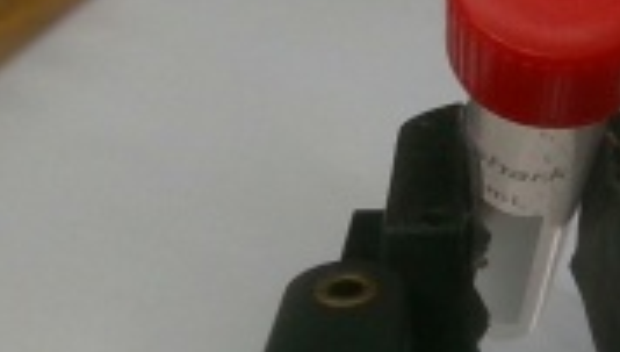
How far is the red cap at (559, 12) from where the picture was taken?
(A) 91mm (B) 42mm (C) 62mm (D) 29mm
C
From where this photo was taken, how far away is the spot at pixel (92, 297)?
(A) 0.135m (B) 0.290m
B
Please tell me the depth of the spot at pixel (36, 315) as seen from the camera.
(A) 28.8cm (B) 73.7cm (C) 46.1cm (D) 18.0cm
A
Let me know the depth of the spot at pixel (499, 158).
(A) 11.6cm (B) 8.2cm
B
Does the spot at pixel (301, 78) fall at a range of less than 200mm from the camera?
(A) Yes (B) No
B
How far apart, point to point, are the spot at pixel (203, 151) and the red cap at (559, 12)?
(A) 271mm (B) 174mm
A
